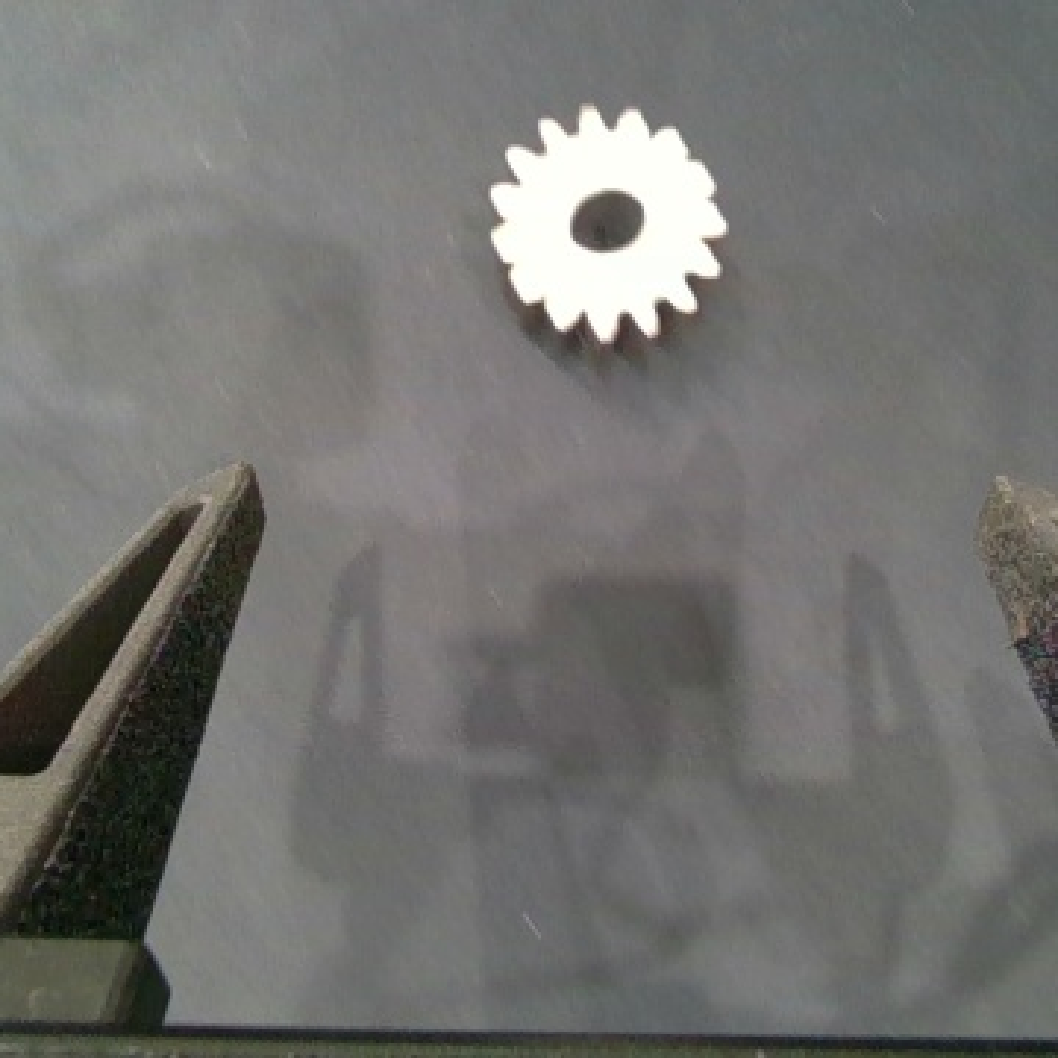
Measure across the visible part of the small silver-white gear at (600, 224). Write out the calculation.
Actual size: about 4.2 cm
Edges: (501, 224), (724, 224)
Apparent size = 724 - 501 = 223 px
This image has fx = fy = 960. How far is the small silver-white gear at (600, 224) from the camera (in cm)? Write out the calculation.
Depth = focal length * actual size / apparent size = 960 * 4.2 / 223 = 18.1 cm
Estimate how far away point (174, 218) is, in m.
0.203
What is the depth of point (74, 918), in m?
0.075
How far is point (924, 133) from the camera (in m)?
0.206
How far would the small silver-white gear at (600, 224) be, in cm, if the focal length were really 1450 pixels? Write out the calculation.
Depth = focal length * actual size / apparent size = 1450 * 4.2 / 223 = 27.3 cm
